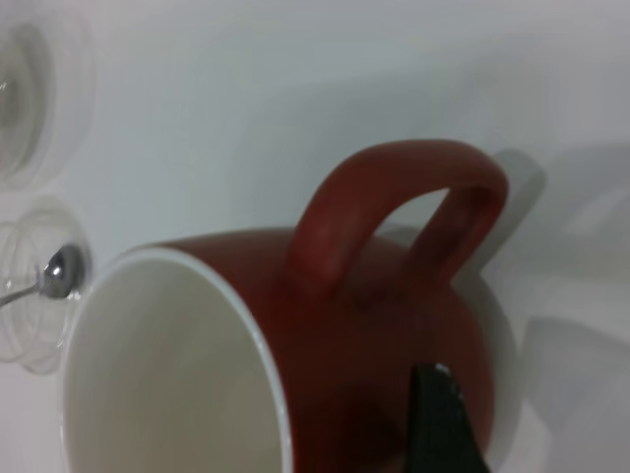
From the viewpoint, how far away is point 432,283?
14.8 cm

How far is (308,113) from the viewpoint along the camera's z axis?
0.664ft

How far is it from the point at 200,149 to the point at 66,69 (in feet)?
0.353

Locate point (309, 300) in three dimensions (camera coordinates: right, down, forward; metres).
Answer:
(0.000, 0.012, 0.119)

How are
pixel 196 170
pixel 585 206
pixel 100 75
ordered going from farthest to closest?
pixel 100 75 → pixel 196 170 → pixel 585 206

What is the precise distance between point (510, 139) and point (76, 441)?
13.4 cm

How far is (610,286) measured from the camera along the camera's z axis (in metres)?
0.141

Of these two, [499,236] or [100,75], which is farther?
[100,75]

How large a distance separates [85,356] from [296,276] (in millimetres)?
67

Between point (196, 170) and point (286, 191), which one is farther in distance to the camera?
point (196, 170)

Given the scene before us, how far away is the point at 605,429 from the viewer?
141mm

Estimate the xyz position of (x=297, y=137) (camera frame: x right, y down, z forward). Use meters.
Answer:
(-0.004, -0.036, 0.206)

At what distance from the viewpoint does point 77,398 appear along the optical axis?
0.152m

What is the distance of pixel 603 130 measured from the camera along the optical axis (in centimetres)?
14.3

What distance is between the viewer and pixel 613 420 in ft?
0.460

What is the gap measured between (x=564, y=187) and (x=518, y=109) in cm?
2.4

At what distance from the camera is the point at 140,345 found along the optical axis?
16.1cm

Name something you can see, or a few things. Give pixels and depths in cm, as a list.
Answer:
- cup (325, 346): 11.4 cm
